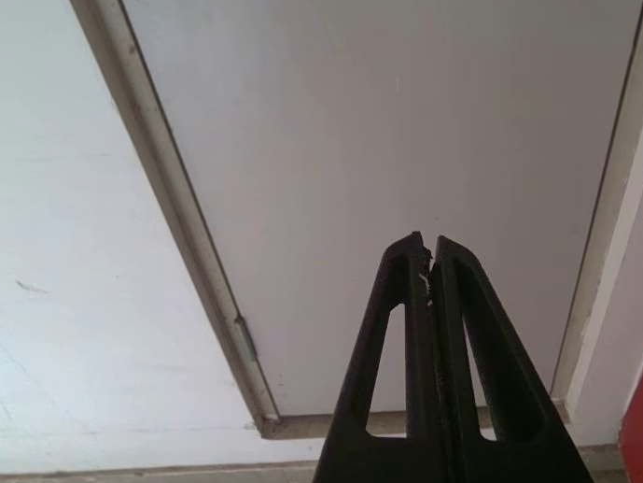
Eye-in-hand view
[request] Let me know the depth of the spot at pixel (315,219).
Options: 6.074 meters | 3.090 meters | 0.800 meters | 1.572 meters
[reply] 0.800 meters
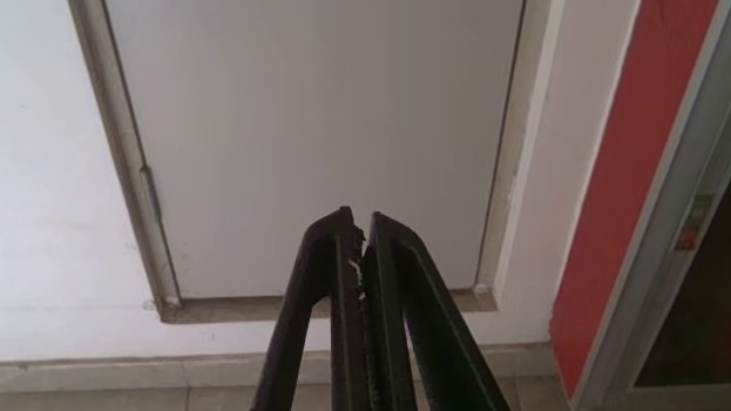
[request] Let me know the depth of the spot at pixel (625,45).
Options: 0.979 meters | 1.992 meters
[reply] 0.979 meters
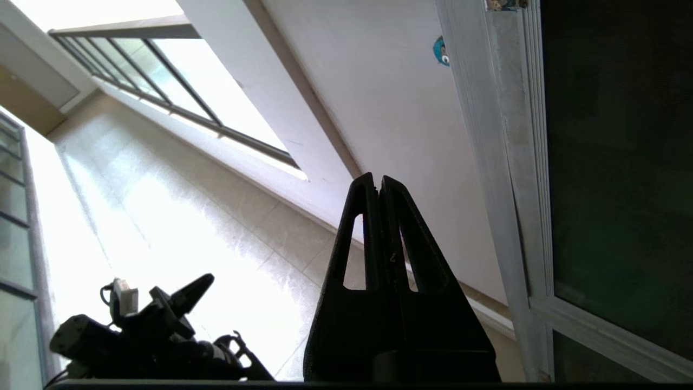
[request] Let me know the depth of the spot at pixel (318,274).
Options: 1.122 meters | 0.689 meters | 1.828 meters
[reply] 1.828 meters
